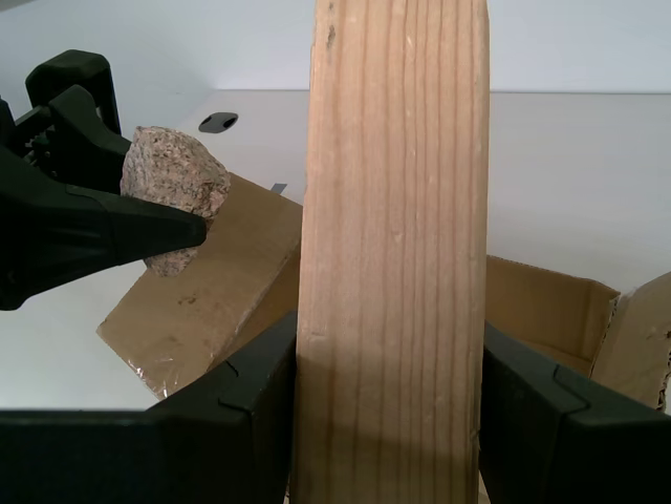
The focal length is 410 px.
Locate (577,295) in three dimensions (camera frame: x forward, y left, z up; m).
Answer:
(0.260, -0.150, -0.025)

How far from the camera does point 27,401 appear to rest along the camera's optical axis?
0.519 meters

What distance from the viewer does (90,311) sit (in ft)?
1.923

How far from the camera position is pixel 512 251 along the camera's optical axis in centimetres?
39.5

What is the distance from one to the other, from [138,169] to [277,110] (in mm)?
636

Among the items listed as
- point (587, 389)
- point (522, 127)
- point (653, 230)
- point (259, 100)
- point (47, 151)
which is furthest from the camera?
point (259, 100)

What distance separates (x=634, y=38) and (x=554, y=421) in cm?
51.3

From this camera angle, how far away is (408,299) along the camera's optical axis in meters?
0.078

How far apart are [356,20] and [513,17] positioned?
0.483 metres

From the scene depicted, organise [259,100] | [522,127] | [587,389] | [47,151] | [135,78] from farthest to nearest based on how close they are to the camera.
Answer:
[135,78] → [259,100] → [522,127] → [47,151] → [587,389]

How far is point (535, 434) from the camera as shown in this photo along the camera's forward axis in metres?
0.065

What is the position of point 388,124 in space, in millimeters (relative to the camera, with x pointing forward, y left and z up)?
(81, -9, 26)

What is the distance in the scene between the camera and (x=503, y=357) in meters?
0.077

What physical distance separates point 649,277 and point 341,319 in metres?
0.360

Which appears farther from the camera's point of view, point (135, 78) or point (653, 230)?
point (135, 78)

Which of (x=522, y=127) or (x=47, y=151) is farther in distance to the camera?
(x=522, y=127)

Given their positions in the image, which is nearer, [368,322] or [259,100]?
[368,322]

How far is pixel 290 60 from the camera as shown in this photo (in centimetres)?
71.5

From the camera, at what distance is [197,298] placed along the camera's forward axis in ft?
1.001

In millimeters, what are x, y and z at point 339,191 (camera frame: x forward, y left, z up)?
(80, 1, 13)

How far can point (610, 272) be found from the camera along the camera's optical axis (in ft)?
1.143

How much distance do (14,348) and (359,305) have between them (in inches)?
28.90
